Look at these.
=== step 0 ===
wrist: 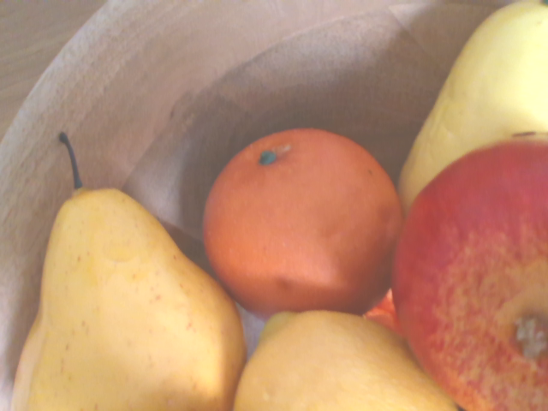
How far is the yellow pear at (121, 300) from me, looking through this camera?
I'd estimate 0.146 m.
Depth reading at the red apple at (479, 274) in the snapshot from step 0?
It's 0.115 m away.
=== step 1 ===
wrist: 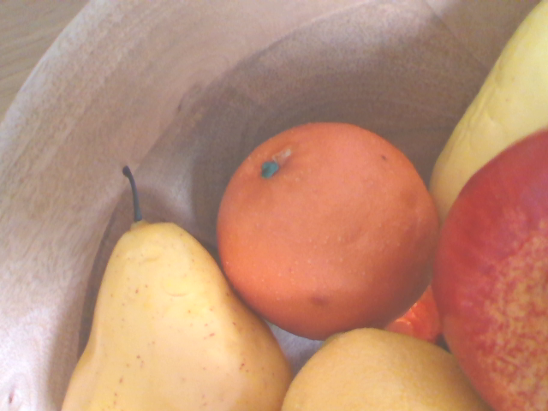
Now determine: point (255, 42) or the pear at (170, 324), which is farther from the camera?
Point (255, 42) is further.
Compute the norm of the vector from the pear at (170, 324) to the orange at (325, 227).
It comes to 0.047 m.
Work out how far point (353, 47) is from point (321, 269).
Roughly 0.073 m in a straight line.
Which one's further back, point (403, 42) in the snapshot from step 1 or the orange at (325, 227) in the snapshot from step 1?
My answer is point (403, 42) in the snapshot from step 1.
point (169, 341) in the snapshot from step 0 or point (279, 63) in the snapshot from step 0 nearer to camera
point (169, 341) in the snapshot from step 0
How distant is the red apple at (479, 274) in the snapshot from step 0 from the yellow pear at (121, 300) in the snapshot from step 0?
That's roughly 0.094 m.
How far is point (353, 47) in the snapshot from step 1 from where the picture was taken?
Close to 0.162 m.
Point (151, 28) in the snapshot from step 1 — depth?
The camera is 0.148 m from point (151, 28) in the snapshot from step 1.
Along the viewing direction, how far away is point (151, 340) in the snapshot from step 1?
Depth: 0.135 m.
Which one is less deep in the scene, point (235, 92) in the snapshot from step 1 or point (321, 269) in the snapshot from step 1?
Looks like point (321, 269) in the snapshot from step 1.
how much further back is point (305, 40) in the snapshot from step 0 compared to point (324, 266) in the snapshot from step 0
Something like 0.030 m.
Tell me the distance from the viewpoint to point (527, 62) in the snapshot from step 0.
That's 0.142 m.
